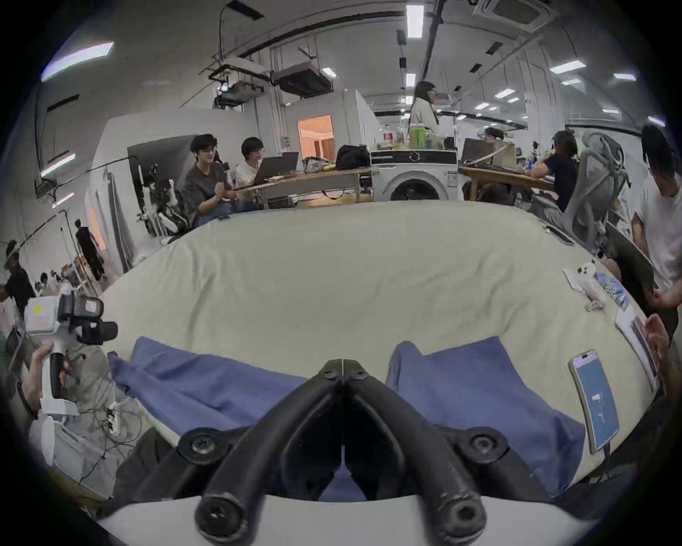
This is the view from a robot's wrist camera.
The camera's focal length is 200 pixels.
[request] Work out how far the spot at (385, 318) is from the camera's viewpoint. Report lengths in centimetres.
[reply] roughly 28.9 centimetres
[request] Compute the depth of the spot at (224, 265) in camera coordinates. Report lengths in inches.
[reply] roughly 20.7 inches
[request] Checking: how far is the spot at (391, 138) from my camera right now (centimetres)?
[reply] roughly 139.4 centimetres
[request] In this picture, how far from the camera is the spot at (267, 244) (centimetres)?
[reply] roughly 62.6 centimetres
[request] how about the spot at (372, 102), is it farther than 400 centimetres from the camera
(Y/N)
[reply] Y
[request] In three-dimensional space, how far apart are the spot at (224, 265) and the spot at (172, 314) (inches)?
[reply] roughly 8.6 inches
